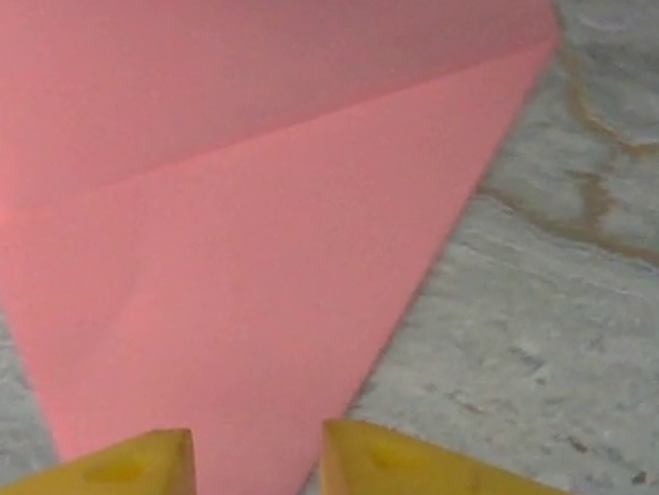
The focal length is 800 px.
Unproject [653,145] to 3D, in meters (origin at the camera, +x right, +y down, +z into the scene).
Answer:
(0.047, -0.015, 0.118)

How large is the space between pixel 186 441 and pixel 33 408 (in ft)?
0.255

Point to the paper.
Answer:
(208, 19)

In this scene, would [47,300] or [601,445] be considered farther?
[47,300]

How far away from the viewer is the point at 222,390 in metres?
0.141

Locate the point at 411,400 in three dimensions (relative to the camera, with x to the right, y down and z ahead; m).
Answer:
(0.013, 0.024, 0.134)

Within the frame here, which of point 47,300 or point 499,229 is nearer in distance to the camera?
point 499,229

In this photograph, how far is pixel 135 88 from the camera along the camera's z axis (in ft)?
0.448

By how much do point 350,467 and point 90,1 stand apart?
9.7 centimetres

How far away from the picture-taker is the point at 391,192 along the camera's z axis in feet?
0.421

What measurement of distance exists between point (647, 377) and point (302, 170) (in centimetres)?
6.0

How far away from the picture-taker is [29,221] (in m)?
0.146

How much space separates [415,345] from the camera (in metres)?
0.132

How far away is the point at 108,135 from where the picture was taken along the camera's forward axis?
0.139 m

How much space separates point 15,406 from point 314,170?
3.04 inches

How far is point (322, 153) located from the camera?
130 millimetres

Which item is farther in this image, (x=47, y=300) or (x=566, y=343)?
(x=47, y=300)

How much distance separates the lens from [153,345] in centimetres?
14.3
